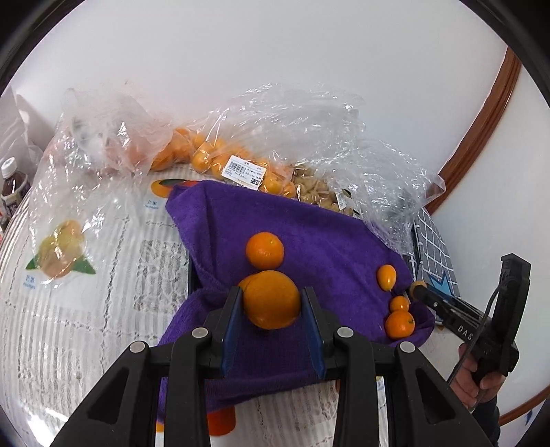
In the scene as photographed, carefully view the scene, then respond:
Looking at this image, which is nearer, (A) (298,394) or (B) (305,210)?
(A) (298,394)

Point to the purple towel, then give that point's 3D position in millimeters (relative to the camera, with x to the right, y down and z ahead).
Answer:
(309, 227), at (55, -15, 297)

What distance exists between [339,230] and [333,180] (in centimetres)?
8.7

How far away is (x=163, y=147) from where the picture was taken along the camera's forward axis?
227 millimetres

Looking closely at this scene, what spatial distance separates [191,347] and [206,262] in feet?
0.38

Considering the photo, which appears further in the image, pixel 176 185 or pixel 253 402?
pixel 176 185

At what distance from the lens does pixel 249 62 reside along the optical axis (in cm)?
25.6

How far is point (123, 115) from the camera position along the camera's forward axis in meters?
0.17

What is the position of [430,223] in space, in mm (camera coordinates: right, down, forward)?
(418, -38, 440)

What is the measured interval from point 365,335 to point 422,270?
248 mm

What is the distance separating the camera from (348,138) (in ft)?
1.09

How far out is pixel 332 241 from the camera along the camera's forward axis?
30.9 cm

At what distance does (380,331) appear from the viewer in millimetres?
231

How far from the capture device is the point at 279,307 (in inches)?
4.22

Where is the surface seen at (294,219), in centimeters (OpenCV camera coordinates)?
(3.2, -2.6, 28.4)

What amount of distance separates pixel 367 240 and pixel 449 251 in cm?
47.1

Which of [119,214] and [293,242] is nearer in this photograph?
[119,214]

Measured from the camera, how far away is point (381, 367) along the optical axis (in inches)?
2.36
